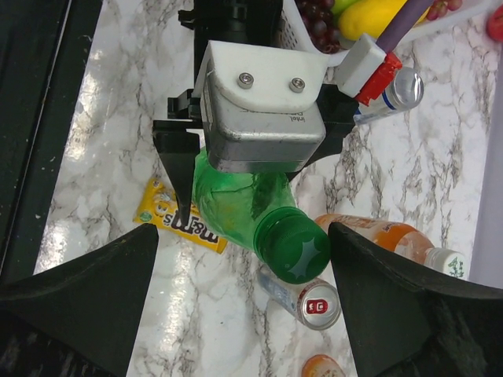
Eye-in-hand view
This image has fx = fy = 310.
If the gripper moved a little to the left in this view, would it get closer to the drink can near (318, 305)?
no
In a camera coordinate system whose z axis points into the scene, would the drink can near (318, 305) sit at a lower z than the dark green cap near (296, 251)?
no
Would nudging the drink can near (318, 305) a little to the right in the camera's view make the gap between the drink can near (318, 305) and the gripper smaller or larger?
larger
